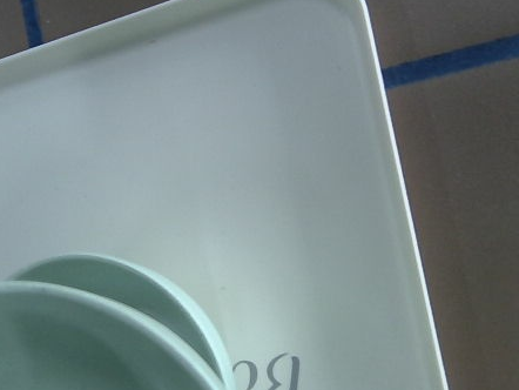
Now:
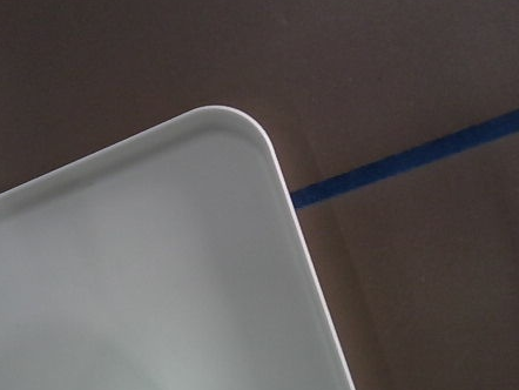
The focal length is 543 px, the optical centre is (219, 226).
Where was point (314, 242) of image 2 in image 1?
[397, 128]
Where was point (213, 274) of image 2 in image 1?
[276, 153]
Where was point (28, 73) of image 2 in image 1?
out of view
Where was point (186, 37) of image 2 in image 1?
out of view
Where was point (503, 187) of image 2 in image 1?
out of view
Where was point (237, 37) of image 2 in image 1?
out of view
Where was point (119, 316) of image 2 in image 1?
[165, 189]
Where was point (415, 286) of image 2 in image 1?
[506, 188]
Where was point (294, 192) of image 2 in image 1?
[384, 69]
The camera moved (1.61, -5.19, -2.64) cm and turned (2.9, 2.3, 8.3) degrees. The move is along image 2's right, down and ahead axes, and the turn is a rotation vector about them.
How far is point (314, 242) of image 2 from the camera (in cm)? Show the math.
Same point in image 1: (397, 128)
Lens distortion: small
With the camera's turn undone = (397, 128) rotated by (-2.9, -2.3, -8.3) degrees = (358, 135)
Disparity in y = 135 - 242 = -107 px
Pixels from centre = 135 - 226 = -91 px
Depth = (focal length * move down - pixels from centre * move ahead) / disparity = (543 * (-5.19) - (-91) * (-2.64)) / (-107) = (-2818.17 - 240.24) / (-107) = -3058.41 / (-107) = 28.6 cm
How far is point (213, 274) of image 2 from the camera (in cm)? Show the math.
Same point in image 1: (276, 153)
Lens distortion: small
With the camera's turn undone = (276, 153) rotated by (-2.9, -2.3, -8.3) degrees = (245, 175)
Disparity in y = 175 - 274 = -99 px
Pixels from centre = 175 - 226 = -51 px
Depth = (focal length * move down - pixels from centre * move ahead) / disparity = (543 * (-5.19) - (-51) * (-2.64)) / (-99) = (-2818.17 - 134.64) / (-99) = -2952.81 / (-99) = 29.8 cm
